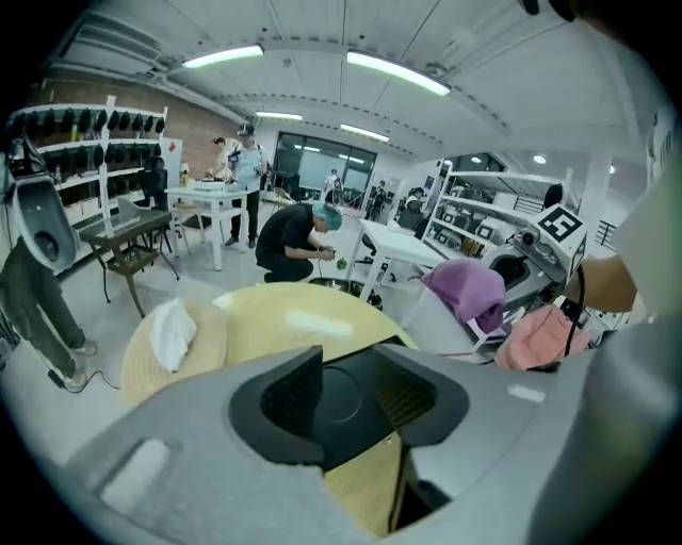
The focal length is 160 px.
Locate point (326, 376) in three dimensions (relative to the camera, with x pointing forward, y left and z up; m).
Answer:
(0.233, 0.029, -0.175)

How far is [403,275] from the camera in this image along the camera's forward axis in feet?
9.010

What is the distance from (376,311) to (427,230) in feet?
9.648

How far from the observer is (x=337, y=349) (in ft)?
1.137

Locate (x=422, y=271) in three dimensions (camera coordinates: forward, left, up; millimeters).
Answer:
(3067, -1572, -55)

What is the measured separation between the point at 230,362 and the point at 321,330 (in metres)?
0.212

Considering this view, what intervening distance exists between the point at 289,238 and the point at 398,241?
88.8 cm

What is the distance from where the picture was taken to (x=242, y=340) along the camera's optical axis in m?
0.284

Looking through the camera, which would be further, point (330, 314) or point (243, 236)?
point (243, 236)

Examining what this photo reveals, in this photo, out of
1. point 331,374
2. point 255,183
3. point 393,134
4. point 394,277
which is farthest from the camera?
point 393,134

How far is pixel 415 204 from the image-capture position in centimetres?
219.5

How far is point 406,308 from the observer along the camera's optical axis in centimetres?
192.5

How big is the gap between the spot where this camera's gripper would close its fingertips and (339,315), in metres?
0.348

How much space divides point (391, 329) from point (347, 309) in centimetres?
14.6

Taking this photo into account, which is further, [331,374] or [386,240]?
[386,240]

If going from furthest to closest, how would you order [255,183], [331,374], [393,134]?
1. [393,134]
2. [255,183]
3. [331,374]

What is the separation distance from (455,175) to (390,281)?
7.260 feet

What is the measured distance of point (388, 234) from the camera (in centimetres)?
143.9

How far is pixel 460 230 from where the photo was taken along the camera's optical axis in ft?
6.732

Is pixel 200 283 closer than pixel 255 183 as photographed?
Yes

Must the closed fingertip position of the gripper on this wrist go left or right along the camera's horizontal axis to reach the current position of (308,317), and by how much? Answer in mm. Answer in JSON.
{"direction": "left", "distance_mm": 102}

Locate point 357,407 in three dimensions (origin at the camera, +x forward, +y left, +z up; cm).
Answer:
(20.3, -2.0, -21.3)

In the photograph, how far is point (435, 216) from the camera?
275.2 cm

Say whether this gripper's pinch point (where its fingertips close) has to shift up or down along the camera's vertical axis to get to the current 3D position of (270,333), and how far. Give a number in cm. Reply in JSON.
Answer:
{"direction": "down", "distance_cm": 9.0}

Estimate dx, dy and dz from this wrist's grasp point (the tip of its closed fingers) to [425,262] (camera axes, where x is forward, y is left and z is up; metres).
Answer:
(1.072, -0.626, 0.107)

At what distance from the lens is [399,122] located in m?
2.952

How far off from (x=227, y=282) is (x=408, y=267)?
3.016 meters
